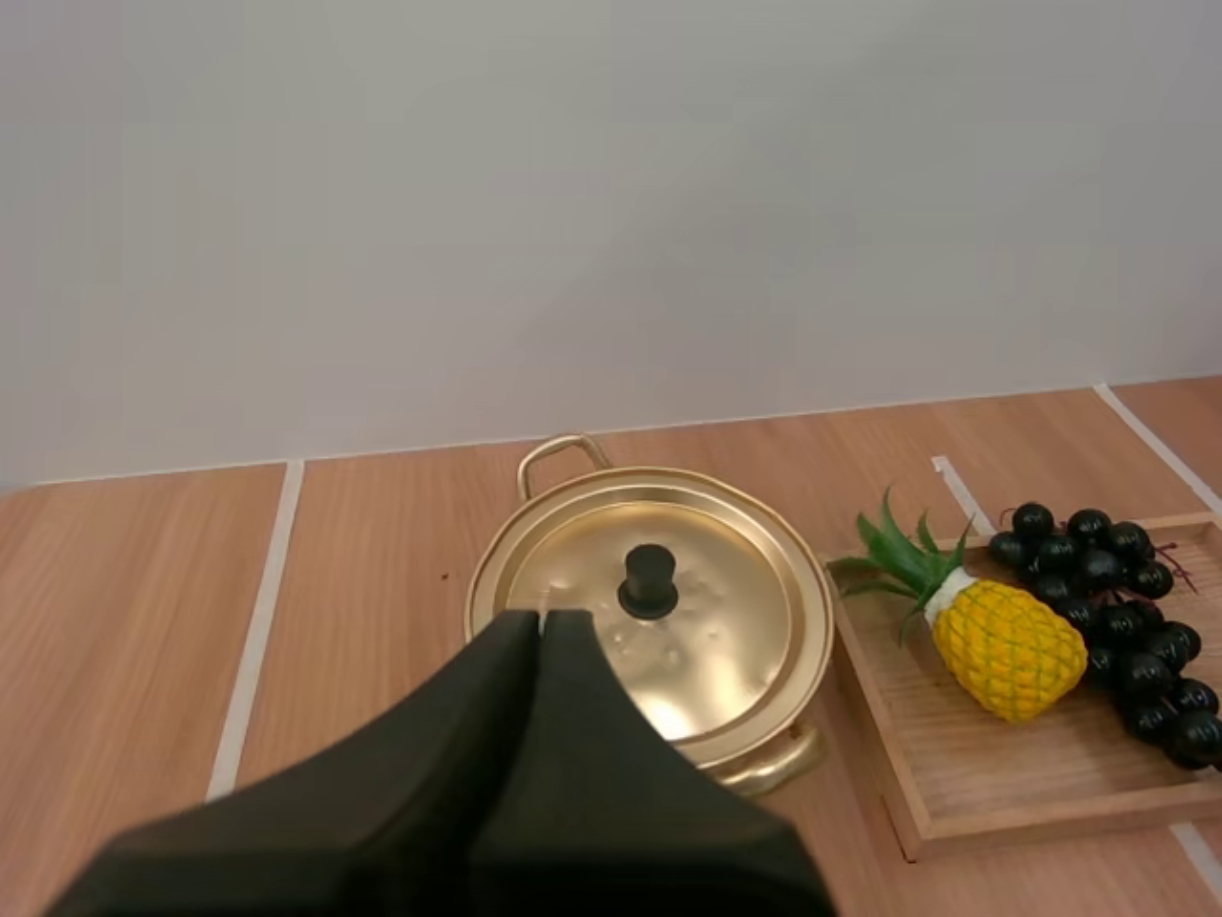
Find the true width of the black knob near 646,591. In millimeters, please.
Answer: ~22 millimeters
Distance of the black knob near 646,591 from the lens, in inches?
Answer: ~12.9 inches
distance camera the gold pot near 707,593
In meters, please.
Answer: ~0.348 meters
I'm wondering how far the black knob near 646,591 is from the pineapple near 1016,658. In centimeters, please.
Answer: ~17.5 centimeters
